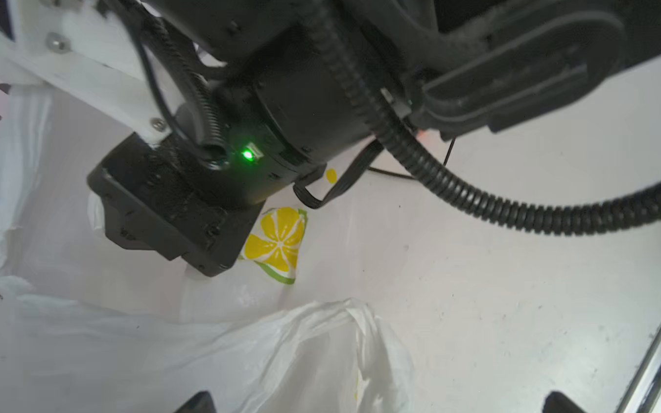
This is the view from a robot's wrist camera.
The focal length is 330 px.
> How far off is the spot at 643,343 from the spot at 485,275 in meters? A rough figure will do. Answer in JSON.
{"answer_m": 0.16}
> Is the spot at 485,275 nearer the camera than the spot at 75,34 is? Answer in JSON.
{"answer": false}
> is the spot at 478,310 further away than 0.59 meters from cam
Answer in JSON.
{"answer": false}
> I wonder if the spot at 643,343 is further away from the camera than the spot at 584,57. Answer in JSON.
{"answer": true}
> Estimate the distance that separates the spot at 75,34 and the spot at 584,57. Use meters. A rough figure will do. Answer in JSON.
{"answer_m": 0.19}
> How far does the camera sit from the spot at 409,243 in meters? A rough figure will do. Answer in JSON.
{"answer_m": 0.38}
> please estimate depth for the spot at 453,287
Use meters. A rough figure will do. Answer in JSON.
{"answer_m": 0.35}
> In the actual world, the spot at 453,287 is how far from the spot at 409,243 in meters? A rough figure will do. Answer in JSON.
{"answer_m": 0.07}
